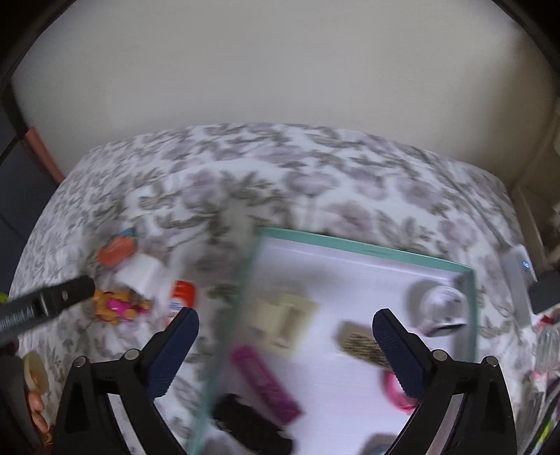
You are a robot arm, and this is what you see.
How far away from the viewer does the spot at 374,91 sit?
Around 26.8 cm.
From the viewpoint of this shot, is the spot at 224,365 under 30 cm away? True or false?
true
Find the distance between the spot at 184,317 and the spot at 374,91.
I'd say 39.6 cm.
